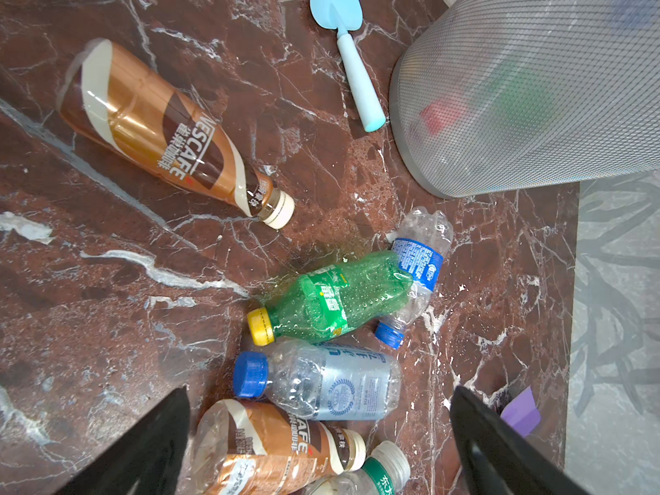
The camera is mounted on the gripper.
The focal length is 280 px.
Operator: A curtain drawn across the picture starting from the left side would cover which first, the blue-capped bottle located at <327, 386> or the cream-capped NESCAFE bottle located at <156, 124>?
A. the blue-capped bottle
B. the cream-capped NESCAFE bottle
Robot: B.
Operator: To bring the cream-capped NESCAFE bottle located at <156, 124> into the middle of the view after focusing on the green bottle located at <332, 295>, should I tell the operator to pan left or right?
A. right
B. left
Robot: B.
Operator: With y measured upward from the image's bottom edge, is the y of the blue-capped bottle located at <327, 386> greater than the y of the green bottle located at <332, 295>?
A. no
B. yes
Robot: A.
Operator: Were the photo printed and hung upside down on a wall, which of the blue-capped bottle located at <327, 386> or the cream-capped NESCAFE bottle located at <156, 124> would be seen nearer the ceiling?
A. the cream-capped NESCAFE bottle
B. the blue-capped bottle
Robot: B.
